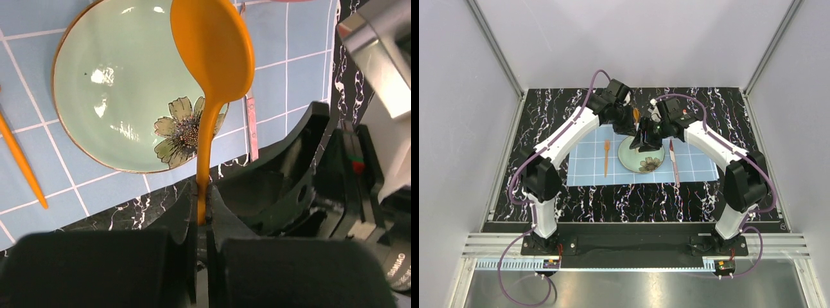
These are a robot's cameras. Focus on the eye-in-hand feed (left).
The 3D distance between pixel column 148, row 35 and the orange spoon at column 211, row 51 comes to 8 inches.
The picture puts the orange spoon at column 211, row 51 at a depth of 3 inches.
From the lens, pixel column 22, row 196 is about 11 inches away.
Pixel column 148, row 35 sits 10 inches from the camera.
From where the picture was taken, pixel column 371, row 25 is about 3 inches away.
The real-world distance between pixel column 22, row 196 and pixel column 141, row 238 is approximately 12 inches.
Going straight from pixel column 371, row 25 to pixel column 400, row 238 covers 4 inches.
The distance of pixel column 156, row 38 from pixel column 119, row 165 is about 6 inches.
